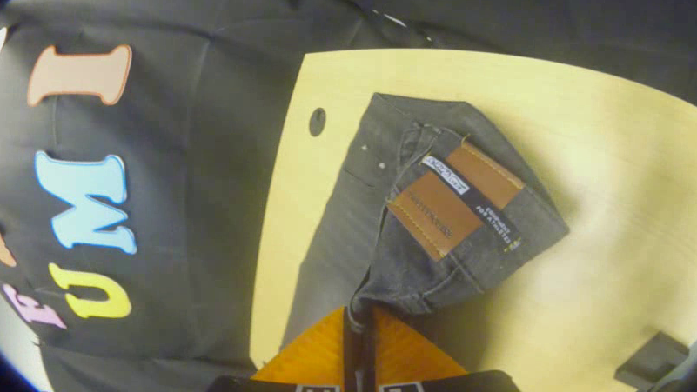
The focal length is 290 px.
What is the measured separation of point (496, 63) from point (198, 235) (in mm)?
782

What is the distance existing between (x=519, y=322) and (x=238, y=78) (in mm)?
704

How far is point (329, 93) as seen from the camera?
44.4 cm

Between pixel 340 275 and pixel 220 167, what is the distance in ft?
1.50

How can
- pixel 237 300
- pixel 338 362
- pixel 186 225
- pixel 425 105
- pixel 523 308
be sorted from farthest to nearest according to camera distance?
1. pixel 237 300
2. pixel 186 225
3. pixel 425 105
4. pixel 523 308
5. pixel 338 362

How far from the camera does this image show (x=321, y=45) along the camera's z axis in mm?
601

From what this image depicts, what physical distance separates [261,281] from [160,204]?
0.35 metres

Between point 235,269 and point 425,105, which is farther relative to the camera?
point 235,269

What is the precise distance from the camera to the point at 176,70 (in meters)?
0.47

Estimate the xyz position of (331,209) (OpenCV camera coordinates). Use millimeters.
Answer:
(-24, 22, 407)

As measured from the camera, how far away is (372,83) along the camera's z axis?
1.178 feet

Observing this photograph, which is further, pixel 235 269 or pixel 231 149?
pixel 235 269

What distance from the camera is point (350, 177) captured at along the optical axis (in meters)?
0.38

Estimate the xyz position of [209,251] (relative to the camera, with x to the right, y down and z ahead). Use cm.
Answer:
(-40.5, 18.5, 72.5)

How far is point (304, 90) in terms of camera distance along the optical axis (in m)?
0.52

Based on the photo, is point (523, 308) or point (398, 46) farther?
point (398, 46)

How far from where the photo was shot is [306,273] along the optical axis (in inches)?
17.95

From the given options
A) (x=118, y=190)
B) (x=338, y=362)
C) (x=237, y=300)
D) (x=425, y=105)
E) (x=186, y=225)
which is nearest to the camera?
(x=338, y=362)

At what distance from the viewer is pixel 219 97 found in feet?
1.84

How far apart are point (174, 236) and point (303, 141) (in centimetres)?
48.0

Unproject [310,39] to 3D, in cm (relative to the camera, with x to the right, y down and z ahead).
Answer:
(-9.6, -43.3, 57.8)

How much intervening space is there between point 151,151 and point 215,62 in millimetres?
275

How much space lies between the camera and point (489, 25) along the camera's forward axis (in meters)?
0.42
